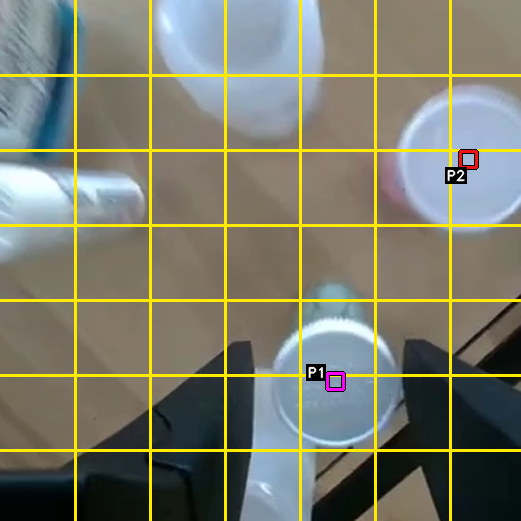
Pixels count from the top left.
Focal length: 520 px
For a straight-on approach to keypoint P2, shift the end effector 24 millimeters to the right and 41 millimeters up.
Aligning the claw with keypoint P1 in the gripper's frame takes 1 millimeter to the left and 3 millimeters down.
